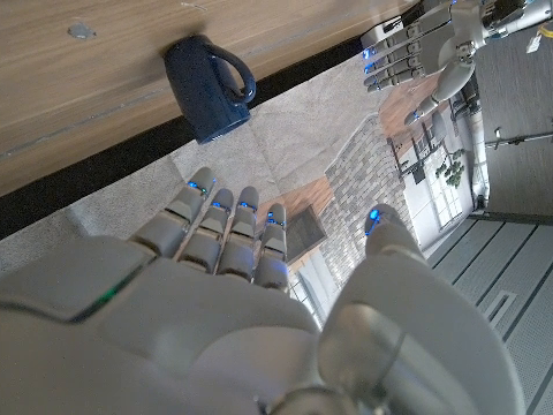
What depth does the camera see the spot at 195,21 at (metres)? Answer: 0.29 meters
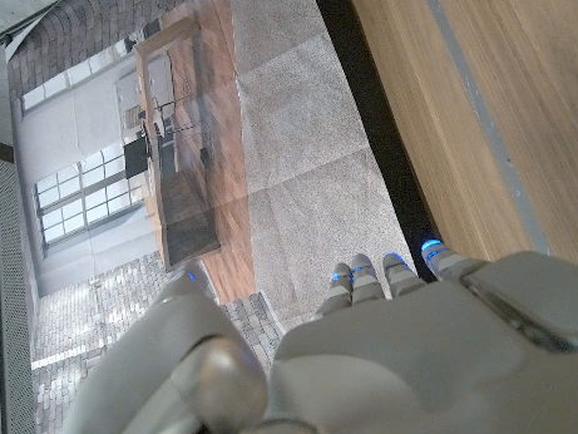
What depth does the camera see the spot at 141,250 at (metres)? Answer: 0.56 meters
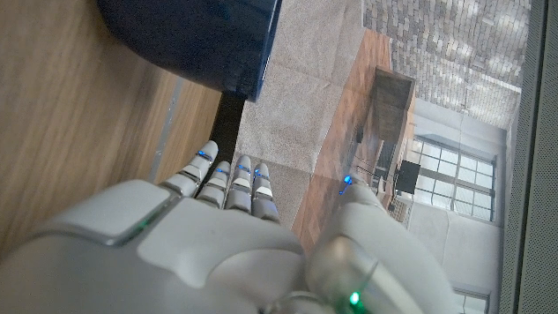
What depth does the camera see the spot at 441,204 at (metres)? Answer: 0.54 meters
